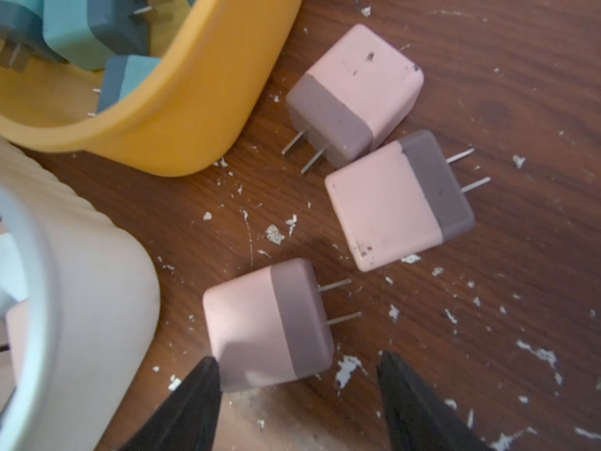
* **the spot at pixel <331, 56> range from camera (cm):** 12.0
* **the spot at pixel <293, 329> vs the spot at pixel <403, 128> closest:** spot at pixel <293, 329>
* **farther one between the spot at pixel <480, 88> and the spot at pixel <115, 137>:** spot at pixel <480, 88>
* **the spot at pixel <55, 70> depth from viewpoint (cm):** 16.6
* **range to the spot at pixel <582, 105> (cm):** 12.9
